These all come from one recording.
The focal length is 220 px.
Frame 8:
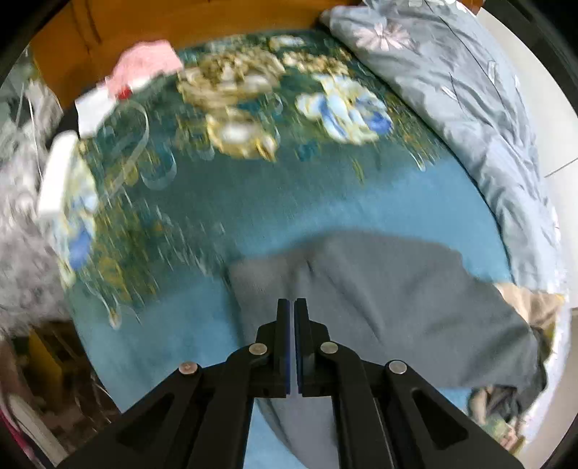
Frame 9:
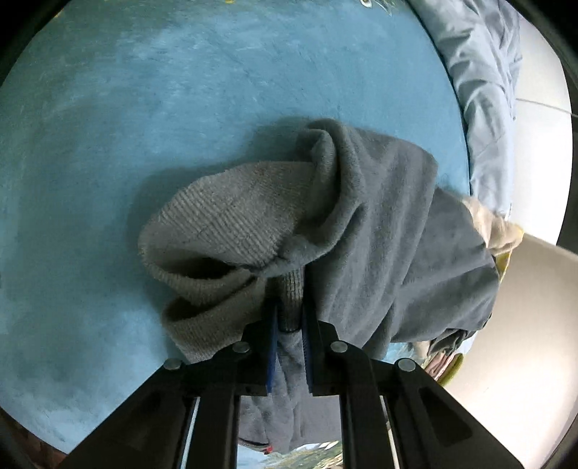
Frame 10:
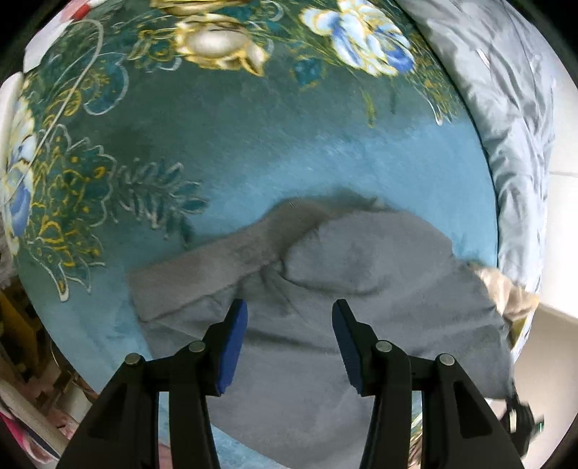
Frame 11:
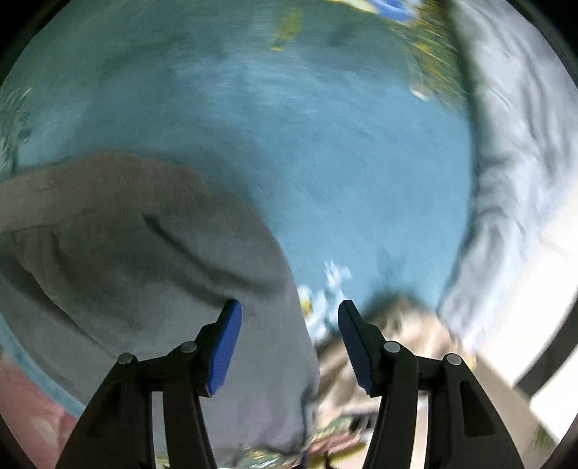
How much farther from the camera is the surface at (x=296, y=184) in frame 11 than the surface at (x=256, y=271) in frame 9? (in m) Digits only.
0.081
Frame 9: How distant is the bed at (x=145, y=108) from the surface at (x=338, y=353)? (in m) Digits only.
0.135
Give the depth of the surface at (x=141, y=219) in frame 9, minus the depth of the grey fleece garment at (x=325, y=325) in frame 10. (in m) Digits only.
-0.116
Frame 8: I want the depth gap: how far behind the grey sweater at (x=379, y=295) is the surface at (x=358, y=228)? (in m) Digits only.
0.037
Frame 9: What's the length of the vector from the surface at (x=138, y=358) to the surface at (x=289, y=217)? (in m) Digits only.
0.127
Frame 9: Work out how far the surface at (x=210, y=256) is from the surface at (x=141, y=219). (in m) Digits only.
0.042
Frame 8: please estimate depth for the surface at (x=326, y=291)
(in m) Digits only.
0.233
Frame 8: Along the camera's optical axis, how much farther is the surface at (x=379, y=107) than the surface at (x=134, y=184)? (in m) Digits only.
0.116
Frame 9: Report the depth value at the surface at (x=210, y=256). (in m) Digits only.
0.089
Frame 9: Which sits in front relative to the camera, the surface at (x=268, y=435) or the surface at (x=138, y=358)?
surface at (x=138, y=358)
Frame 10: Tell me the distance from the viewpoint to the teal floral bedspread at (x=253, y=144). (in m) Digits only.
0.187
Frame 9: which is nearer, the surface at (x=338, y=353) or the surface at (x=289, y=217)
surface at (x=338, y=353)
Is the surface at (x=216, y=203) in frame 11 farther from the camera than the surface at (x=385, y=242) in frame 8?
no
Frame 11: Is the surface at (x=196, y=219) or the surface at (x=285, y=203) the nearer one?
surface at (x=196, y=219)
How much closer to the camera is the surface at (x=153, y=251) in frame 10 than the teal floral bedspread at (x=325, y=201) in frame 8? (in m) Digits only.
0.104
